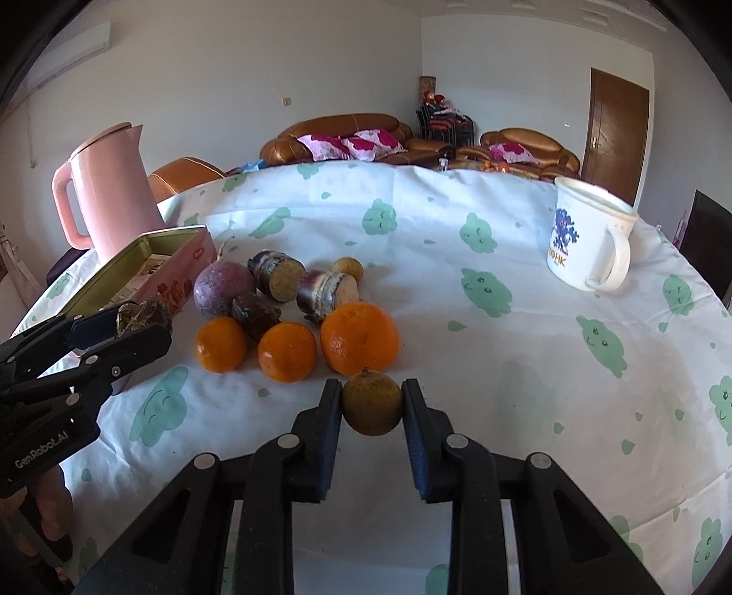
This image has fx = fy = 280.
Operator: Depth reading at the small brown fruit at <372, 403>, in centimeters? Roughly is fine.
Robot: 11 cm.
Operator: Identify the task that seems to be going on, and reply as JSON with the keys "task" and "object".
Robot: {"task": "picking up fruit from the table with a gripper", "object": "small round brown fruit"}
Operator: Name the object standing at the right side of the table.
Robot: It is a white mug with a blue floral design.
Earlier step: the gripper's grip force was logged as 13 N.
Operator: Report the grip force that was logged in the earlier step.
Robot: The logged grip force was 13 N.
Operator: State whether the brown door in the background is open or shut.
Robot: Shut
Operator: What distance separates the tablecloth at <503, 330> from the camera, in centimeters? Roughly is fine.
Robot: 19 cm.
